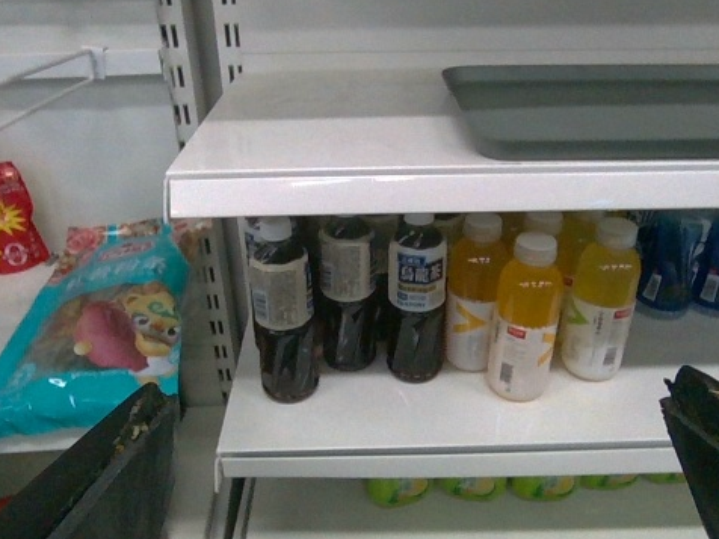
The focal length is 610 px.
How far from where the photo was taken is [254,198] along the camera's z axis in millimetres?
471

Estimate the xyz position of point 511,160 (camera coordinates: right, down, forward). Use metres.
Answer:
(0.119, -0.087, 0.480)

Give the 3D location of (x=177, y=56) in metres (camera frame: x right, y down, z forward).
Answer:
(-0.230, -0.270, 0.767)

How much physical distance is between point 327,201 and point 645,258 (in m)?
0.52

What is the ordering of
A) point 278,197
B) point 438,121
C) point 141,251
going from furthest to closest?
point 141,251 > point 438,121 > point 278,197

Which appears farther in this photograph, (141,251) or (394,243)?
(141,251)

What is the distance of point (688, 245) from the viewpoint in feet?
2.49

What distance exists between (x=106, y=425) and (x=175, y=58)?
767mm

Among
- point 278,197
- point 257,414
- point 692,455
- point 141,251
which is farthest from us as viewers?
point 141,251

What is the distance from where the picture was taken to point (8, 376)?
618 mm

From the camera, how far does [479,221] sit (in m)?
0.66

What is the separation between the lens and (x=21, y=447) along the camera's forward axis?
1.890 feet

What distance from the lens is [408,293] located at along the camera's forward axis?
25.68 inches

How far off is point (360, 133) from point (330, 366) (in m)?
0.31

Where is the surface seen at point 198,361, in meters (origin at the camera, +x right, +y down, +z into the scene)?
(-0.271, 0.154, 1.030)

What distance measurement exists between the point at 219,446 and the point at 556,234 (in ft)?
1.39

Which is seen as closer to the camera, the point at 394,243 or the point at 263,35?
the point at 394,243

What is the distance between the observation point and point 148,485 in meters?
0.10

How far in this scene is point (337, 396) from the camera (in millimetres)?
697

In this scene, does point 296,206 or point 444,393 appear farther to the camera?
point 444,393

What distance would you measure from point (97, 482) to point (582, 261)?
642mm

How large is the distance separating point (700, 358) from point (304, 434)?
0.49 metres

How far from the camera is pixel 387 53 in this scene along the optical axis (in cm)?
76.8
